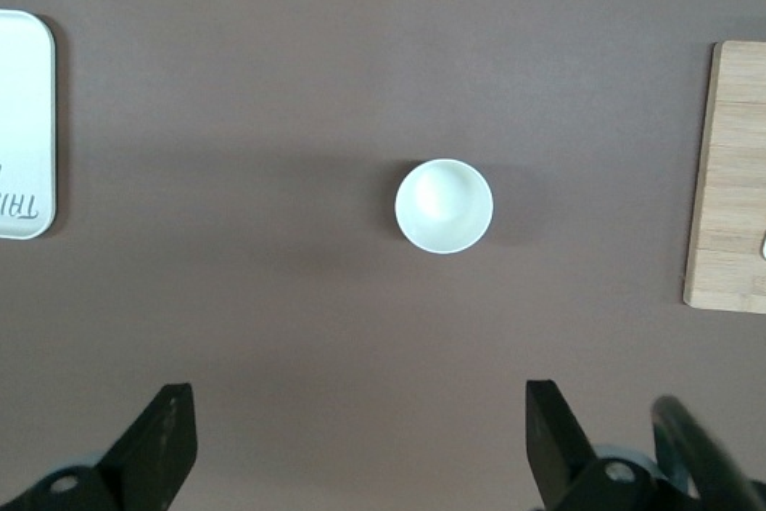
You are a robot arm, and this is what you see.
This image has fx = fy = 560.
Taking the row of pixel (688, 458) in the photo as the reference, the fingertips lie above it.
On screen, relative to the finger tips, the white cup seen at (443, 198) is higher.
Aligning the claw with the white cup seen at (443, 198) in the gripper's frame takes 5.7 centimetres to the right and 0.6 centimetres up.
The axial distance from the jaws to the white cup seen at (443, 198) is 35.8 centimetres.
